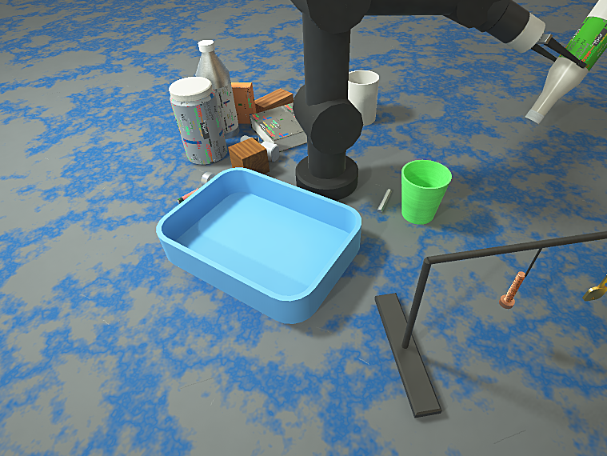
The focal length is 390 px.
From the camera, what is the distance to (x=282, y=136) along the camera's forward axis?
2.641ft

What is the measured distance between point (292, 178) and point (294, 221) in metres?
0.123

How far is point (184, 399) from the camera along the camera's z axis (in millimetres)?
456

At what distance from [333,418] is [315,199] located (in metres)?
0.326

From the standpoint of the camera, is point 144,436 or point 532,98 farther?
point 532,98

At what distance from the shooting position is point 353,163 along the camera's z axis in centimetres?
71.9

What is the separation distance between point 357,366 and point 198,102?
20.62 inches

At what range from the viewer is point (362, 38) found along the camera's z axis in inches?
50.44

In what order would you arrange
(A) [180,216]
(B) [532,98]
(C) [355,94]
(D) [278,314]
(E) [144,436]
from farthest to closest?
1. (B) [532,98]
2. (C) [355,94]
3. (A) [180,216]
4. (D) [278,314]
5. (E) [144,436]

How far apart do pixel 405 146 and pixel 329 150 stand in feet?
0.849

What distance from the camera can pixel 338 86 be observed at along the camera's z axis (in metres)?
0.575

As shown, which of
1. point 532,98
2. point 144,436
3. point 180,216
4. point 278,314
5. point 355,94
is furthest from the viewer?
point 532,98

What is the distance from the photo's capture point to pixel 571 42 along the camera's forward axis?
71.7cm

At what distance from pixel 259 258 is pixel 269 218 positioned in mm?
91

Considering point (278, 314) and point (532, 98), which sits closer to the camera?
point (278, 314)

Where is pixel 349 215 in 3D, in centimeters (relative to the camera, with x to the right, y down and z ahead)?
(7.2, -2.0, 60.7)

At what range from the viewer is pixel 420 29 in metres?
1.317

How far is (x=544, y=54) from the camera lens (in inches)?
29.63

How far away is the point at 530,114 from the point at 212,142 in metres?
0.629

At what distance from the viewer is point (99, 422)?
1.449ft

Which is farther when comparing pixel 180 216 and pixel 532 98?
pixel 532 98

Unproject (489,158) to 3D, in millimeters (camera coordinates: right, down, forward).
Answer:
(368, -137, 770)

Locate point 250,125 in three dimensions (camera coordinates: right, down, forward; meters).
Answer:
(-0.121, -0.236, 0.893)
